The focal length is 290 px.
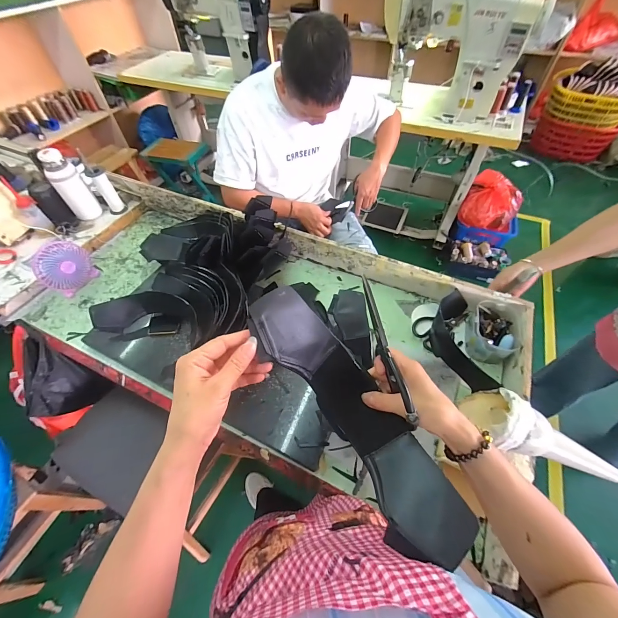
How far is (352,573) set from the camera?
26.6 cm

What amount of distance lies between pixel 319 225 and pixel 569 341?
1.364 meters

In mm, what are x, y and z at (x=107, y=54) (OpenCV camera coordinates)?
(-1370, -1725, 1997)

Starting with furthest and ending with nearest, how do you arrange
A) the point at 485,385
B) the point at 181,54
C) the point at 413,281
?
the point at 181,54 > the point at 413,281 > the point at 485,385

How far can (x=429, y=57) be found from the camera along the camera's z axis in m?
1.293

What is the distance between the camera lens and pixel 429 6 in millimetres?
1136

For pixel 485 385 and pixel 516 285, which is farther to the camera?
pixel 516 285

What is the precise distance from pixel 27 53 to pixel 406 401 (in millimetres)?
2595

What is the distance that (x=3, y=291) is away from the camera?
80.7cm

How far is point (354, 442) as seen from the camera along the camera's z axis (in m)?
0.355

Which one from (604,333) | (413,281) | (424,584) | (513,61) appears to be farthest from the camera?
(513,61)

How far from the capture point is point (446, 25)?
1.179 meters

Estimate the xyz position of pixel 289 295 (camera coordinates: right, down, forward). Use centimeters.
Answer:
(-2.3, -1.6, 34.4)

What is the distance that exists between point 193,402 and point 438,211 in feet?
7.572

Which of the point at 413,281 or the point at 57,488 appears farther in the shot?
the point at 57,488

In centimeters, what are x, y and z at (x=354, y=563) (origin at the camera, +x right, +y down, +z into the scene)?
(4.2, 23.2, 26.8)

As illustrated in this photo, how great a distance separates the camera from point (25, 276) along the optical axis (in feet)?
2.767

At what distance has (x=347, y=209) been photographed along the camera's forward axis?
1.114 m

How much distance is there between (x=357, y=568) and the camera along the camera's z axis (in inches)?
10.44

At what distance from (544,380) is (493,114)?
1.179 meters

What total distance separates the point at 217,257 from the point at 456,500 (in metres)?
0.638

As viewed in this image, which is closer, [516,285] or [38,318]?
[516,285]

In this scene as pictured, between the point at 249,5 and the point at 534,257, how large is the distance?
167.9 centimetres
